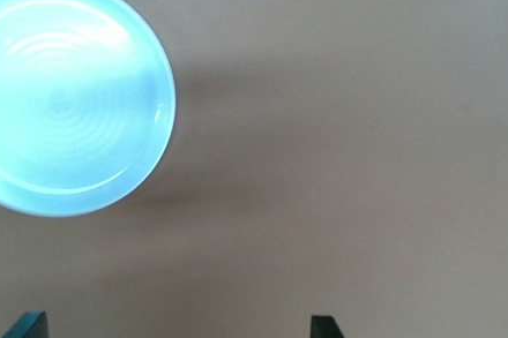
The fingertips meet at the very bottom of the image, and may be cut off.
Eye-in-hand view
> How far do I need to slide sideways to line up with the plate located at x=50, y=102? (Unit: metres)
It comes to 0.119 m left.
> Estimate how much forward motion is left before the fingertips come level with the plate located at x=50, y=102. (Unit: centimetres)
Approx. 21.1 cm.
